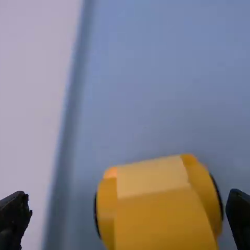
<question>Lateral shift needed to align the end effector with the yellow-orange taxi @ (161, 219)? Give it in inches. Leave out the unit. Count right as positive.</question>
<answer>+0.5</answer>
